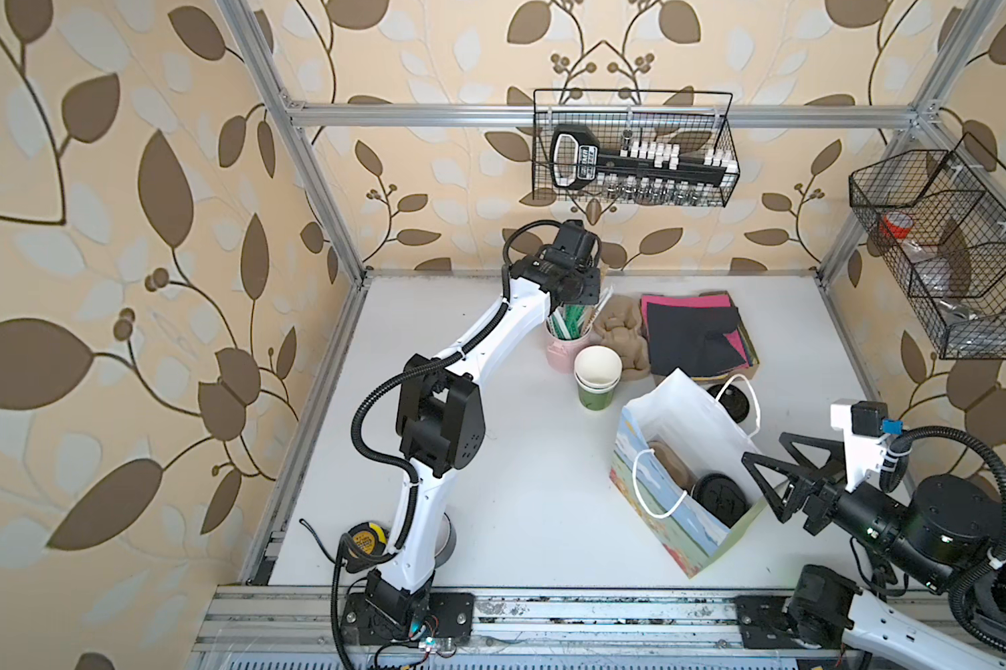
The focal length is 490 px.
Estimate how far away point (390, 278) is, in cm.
122.6
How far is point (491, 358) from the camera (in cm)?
59.0
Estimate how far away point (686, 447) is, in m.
0.824
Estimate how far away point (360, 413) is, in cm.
49.4
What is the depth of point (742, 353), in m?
1.004
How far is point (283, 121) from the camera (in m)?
0.935
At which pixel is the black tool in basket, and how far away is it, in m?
(576, 159), 0.855 m
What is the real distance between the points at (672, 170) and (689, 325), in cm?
35.5
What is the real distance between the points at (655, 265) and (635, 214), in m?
0.174
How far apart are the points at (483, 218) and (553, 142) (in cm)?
35.2
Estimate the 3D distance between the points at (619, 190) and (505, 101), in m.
0.277
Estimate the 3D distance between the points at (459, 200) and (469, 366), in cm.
63.2
